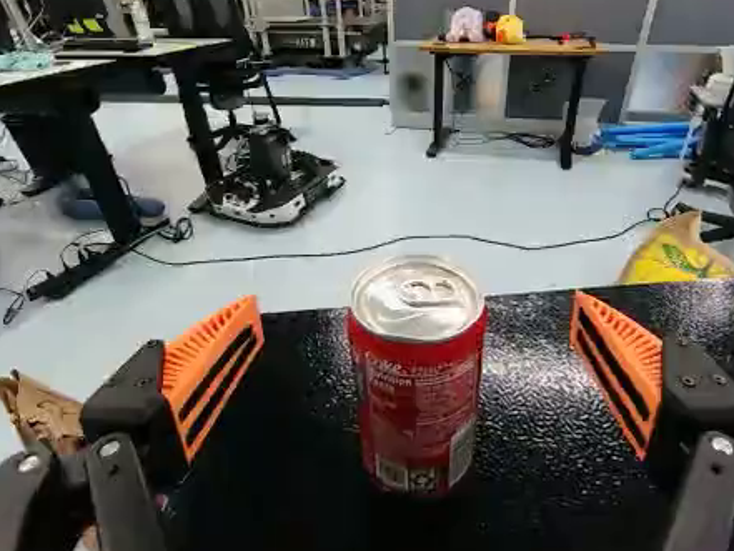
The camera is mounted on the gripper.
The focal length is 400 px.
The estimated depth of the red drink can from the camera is 15.2 centimetres.
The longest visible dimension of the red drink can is 11.1 centimetres.
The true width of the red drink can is 5.0 centimetres.
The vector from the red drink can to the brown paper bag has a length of 103.2 centimetres.
